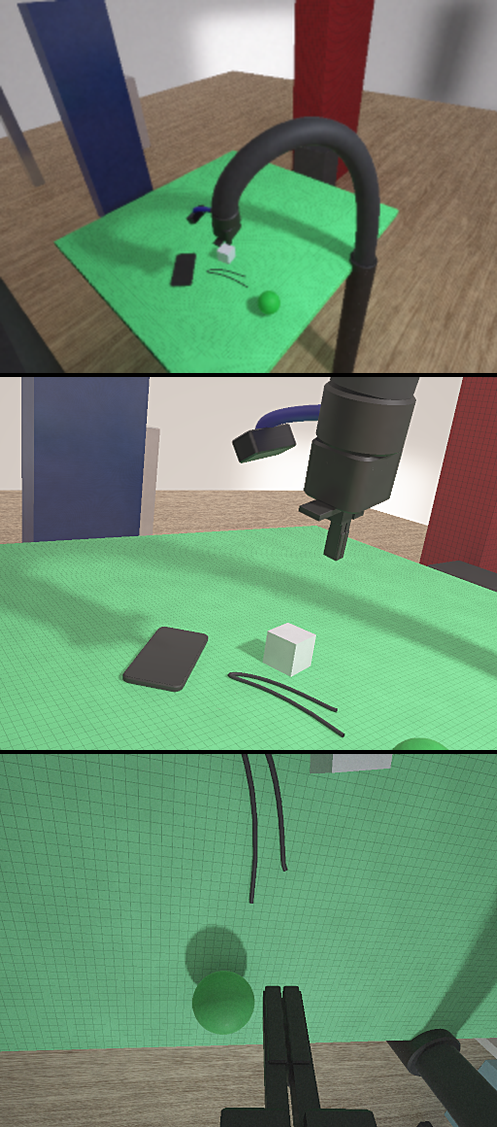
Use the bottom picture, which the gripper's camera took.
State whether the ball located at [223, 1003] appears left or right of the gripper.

left

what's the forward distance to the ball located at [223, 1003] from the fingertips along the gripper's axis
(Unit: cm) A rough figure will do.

11 cm

